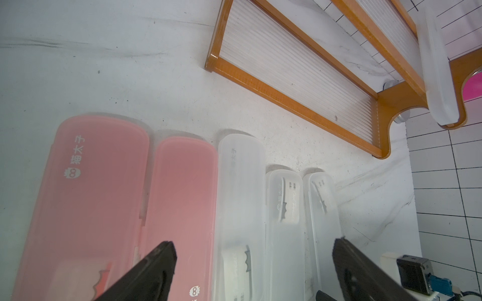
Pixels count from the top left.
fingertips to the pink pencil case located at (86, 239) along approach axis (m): 0.040
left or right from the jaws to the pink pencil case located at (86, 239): left
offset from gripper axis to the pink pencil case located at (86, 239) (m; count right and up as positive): -0.147, -0.049
